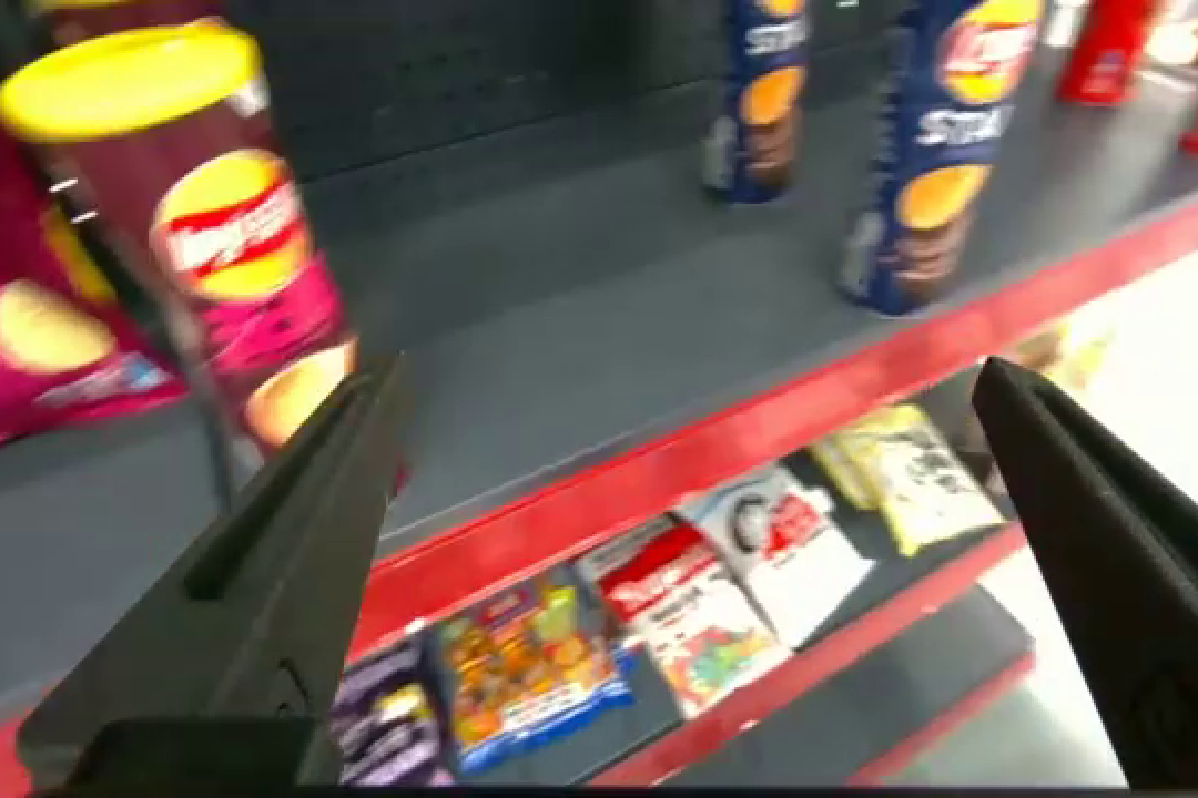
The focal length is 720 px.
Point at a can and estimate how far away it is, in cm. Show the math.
Pixel: (750, 145)
Opposite edges: (725, 96), (798, 105)
Size in pixels = sqrt((798 - 725)^2 + (105 - 96)^2) = 74 px
True size ≈ 5.1 cm
Depth = focal length * true size / size in pixels = 720 * 5.1 / 74 = 49.6 cm
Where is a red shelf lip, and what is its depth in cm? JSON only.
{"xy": [484, 555], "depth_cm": 34.3}
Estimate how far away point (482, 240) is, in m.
0.523
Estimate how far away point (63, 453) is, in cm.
38.8
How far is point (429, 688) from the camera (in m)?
0.681
